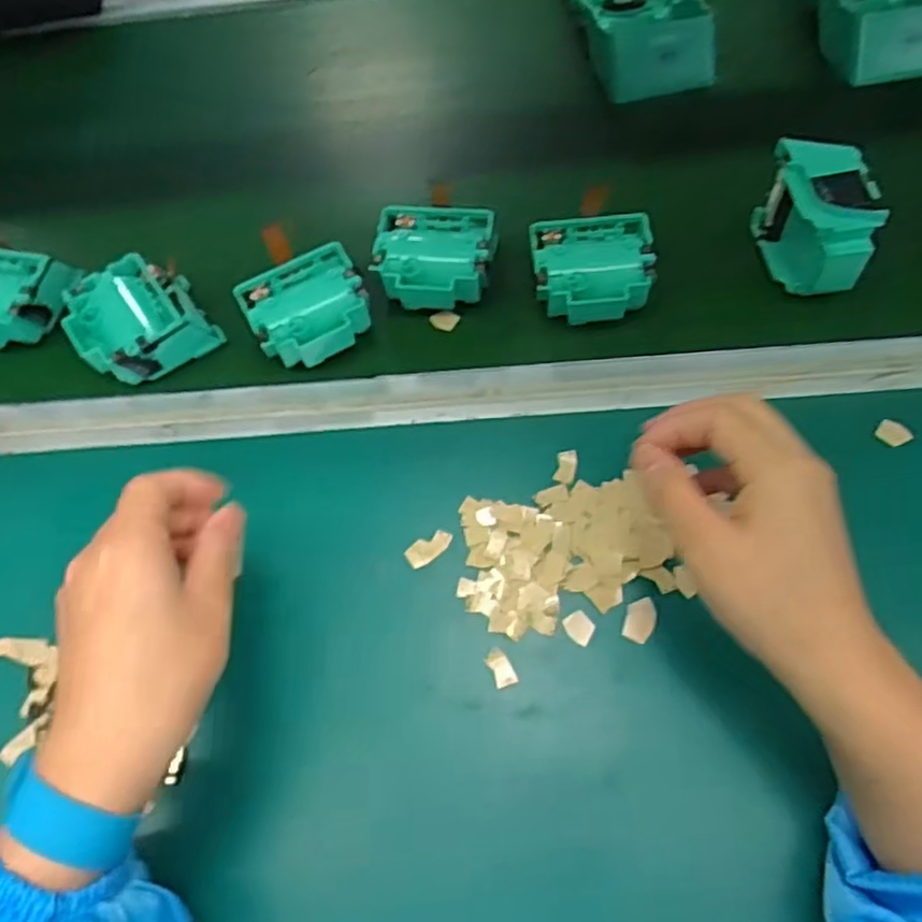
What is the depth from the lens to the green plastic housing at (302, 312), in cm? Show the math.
Edge pixels: (253, 334), (362, 279)
Physical size across the line of sight ≈ 7.9 cm
Size in the image = √((362 − 253)² + (334 − 279)²) = 122 px
Focal length ≈ 770 px
Distance from the camera = focal length × physical size / size in the image = 770 × 7.9 / 122 = 49.9 cm
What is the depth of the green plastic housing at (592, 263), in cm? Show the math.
Edge pixels: (531, 259), (656, 259)
Physical size across the line of sight ≈ 8.0 cm
Size in the image = 656 − 531 = 125 px
Distance from the camera = focal length × physical size / size in the image = 770 × 8.0 / 125 = 49.3 cm
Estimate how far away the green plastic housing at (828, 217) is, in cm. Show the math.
Edge pixels: (809, 140), (809, 297)
Physical size across the line of sight ≈ 9.7 cm
Size in the image = 297 − 140 = 157 px
Distance from the camera = focal length × physical size / size in the image = 770 × 9.7 / 157 = 47.6 cm
